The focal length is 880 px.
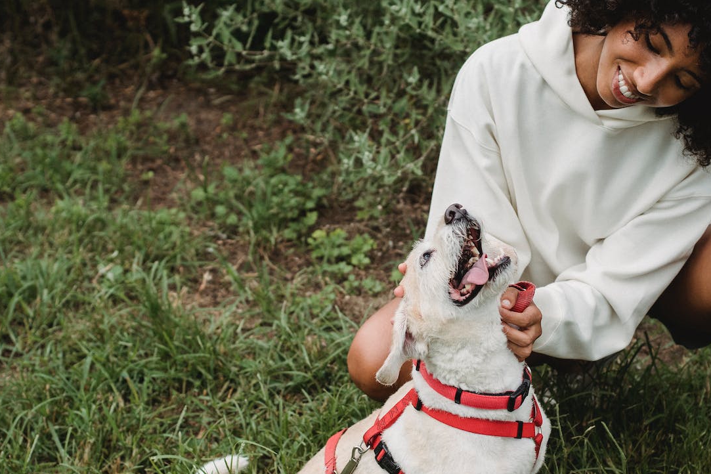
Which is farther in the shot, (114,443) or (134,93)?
(134,93)

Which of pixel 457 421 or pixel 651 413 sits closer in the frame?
pixel 457 421

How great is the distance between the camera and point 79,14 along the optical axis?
5286 millimetres

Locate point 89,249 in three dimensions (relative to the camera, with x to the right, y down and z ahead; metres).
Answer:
(-1.17, 0.06, 4.04)

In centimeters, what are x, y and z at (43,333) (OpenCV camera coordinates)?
(-123, 39, 361)

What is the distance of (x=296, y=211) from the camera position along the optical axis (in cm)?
414

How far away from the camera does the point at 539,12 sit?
399 centimetres

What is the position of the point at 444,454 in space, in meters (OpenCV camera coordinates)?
(0.22, 0.54, 2.12)

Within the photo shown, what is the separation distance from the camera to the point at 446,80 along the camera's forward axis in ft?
13.1

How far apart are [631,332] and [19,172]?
336 centimetres

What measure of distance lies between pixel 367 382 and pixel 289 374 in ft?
2.29

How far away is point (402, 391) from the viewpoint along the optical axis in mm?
2368

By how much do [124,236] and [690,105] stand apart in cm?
260

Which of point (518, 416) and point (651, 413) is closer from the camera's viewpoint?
point (518, 416)

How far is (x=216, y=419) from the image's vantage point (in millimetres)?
3178

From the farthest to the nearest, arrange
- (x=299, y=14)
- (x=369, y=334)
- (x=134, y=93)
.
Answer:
(x=134, y=93) → (x=299, y=14) → (x=369, y=334)

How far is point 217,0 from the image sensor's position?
502 centimetres

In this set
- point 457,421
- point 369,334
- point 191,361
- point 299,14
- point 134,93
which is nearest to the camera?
point 457,421

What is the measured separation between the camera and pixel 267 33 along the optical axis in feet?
15.5

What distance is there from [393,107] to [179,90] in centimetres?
162

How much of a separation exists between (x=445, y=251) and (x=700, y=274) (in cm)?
86

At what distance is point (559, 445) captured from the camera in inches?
108

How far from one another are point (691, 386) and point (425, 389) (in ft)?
4.20
